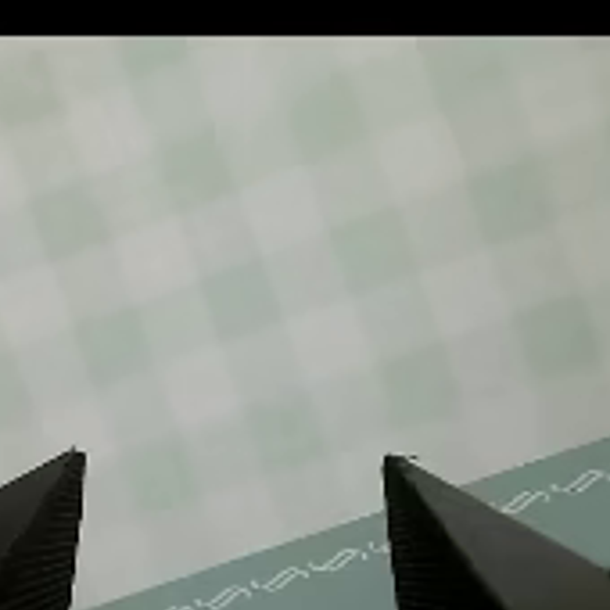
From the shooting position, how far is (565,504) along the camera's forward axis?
46.7 centimetres

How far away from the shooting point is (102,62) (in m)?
0.479

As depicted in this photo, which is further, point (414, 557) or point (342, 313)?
point (342, 313)

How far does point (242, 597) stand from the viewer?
0.477m

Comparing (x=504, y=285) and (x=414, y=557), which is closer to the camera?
(x=414, y=557)

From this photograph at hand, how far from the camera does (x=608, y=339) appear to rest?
1.524ft

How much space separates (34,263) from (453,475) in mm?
263

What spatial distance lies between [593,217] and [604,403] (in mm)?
98

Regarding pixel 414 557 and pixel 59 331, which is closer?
pixel 414 557

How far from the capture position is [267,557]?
47.7cm

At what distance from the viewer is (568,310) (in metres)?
0.466

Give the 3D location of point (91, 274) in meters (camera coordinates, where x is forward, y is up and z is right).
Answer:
(0.482, 0.017, -0.120)

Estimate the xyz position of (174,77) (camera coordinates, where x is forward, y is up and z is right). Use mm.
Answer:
(475, 125, -72)

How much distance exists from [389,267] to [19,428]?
0.751 ft

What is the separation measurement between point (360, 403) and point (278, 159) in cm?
14.0

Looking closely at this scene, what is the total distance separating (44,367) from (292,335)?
143 millimetres

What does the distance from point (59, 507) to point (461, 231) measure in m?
0.387

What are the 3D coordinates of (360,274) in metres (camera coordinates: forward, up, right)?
(0.472, 0.016, 0.030)

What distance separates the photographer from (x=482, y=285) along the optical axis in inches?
18.43

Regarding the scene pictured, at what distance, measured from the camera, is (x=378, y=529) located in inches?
18.61

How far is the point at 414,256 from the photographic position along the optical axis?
470 millimetres
